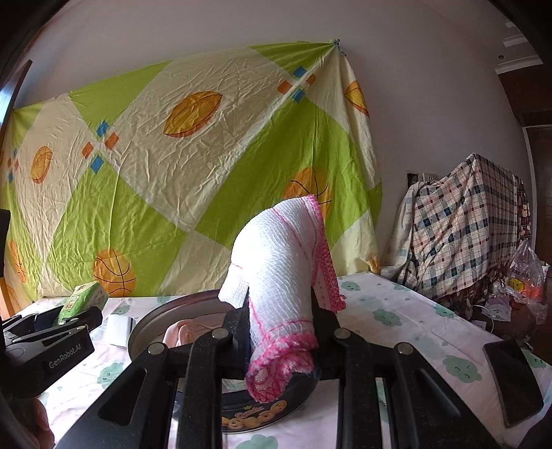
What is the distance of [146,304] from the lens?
452mm

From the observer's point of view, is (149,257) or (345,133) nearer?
(149,257)

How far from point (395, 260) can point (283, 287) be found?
61.6 centimetres

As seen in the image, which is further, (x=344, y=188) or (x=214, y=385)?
(x=344, y=188)

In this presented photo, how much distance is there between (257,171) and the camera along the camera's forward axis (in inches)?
19.68

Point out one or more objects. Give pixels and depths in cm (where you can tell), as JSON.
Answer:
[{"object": "dark phone", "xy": [514, 376]}, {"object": "plastic bag", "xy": [524, 273]}, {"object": "tin", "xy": [145, 328], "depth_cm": 26.3}]

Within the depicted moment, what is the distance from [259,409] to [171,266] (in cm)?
43.5

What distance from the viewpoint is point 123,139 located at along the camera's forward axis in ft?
1.27

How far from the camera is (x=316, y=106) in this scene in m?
0.50

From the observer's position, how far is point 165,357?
61 millimetres

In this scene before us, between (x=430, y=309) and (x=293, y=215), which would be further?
(x=430, y=309)

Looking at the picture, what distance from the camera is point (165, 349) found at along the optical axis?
6.5 cm

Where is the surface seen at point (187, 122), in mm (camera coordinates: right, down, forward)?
(-221, -280, 427)

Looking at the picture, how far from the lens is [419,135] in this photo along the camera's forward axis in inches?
23.75

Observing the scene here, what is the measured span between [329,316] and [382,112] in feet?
2.36

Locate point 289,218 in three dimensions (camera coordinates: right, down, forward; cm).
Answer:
(0.6, -1.1, 12.1)

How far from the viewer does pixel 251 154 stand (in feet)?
1.56

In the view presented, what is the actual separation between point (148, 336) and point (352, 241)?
52.2 cm
